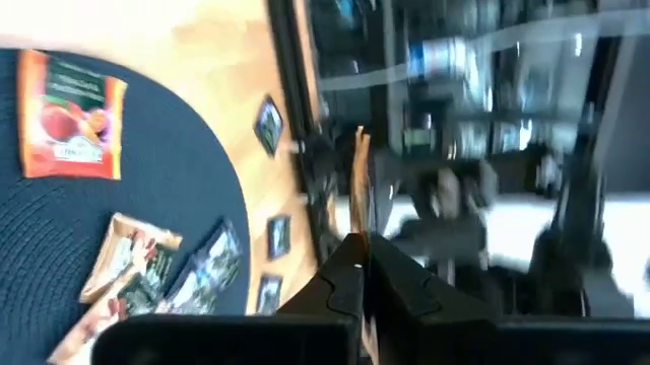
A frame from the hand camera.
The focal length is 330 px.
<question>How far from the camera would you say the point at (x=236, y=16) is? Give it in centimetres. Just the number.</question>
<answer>40.8</answer>
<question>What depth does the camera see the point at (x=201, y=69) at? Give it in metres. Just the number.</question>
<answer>0.348</answer>
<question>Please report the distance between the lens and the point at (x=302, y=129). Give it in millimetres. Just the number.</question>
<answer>599</answer>
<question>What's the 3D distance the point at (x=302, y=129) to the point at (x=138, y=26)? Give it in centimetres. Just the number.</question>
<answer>34.9</answer>
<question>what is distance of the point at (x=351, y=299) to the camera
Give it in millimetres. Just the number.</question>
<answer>62</answer>
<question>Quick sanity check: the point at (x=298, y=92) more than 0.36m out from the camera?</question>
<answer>Yes</answer>
